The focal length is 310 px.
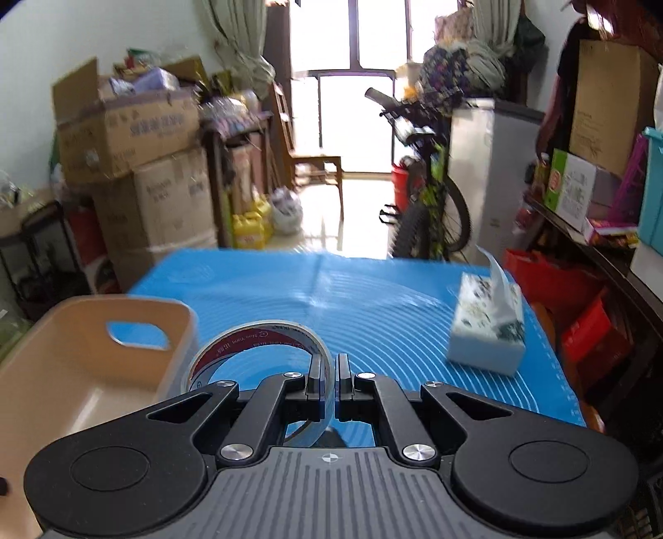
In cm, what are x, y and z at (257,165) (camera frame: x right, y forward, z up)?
(-43.7, 168.8, 74.3)

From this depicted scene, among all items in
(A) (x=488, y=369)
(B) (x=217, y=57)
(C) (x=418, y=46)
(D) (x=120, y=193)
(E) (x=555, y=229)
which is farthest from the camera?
(C) (x=418, y=46)

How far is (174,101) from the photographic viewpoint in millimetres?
787

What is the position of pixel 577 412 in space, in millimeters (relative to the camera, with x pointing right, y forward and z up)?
(282, 249, -139)

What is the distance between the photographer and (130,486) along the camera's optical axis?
3.9 cm

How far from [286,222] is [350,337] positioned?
1412 millimetres

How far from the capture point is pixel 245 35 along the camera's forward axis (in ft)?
4.24

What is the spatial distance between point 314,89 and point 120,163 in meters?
2.46

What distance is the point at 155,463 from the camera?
0.05m

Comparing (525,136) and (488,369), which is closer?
(488,369)

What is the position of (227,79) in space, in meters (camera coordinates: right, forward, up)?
(-0.597, 1.402, 1.217)

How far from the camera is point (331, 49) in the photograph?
2272mm

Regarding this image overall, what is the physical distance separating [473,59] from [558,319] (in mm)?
1480

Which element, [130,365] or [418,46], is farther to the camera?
[418,46]

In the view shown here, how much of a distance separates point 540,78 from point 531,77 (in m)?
0.10

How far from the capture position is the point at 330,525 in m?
0.04

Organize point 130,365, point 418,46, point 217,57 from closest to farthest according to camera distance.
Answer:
point 130,365 → point 217,57 → point 418,46

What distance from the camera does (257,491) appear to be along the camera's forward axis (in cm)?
4.6

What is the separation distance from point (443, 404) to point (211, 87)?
190.5 centimetres

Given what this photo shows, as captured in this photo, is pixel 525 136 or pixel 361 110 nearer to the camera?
pixel 525 136

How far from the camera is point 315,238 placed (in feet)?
5.72

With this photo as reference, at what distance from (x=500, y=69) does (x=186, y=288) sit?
190.6 cm

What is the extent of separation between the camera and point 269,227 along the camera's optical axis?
1.65 metres
